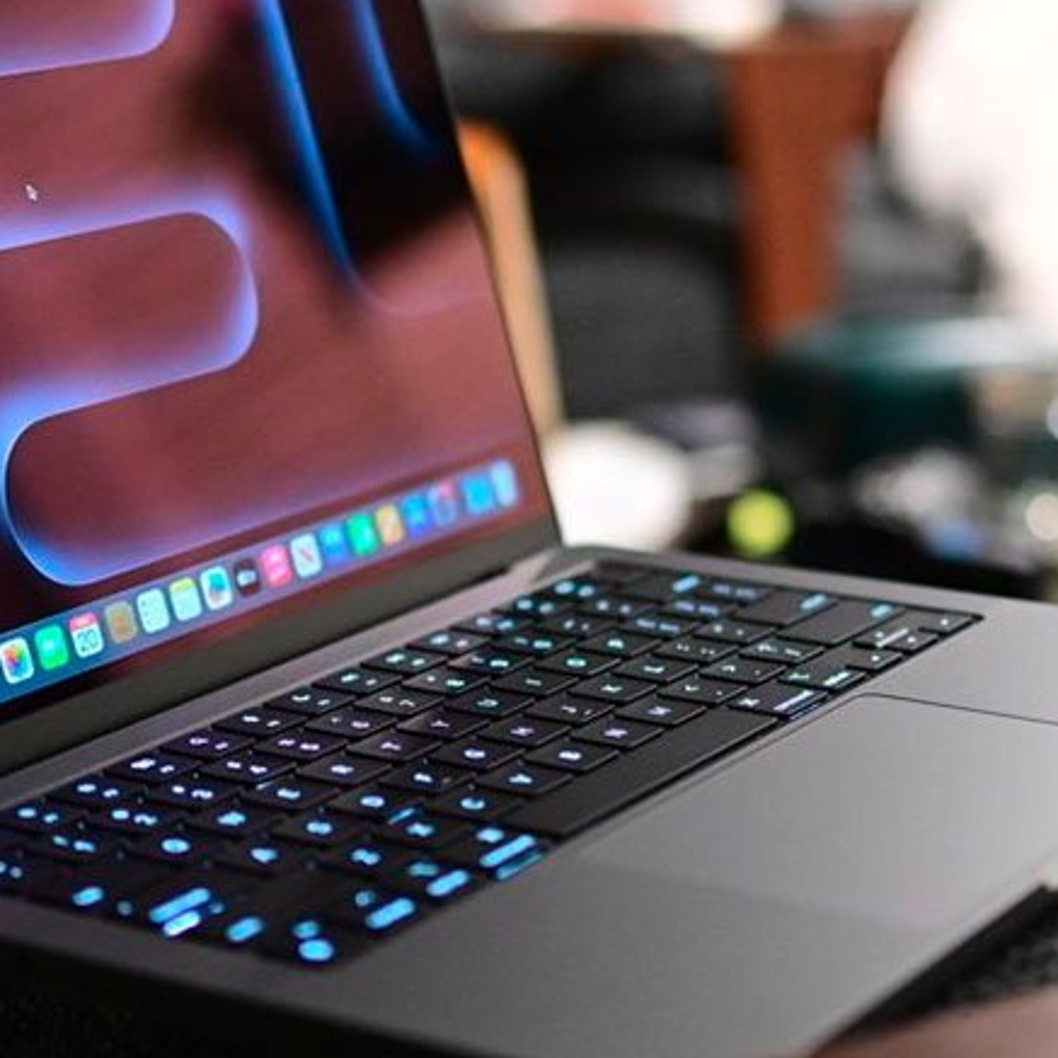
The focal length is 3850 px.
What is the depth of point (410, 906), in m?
0.761
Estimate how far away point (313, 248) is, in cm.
93.7
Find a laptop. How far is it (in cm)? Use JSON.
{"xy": [216, 473], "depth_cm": 89.9}
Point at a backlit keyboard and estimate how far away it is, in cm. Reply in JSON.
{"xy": [432, 761], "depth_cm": 83.4}
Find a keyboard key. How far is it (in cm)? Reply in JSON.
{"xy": [637, 773], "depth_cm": 82.5}
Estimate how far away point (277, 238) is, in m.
0.926
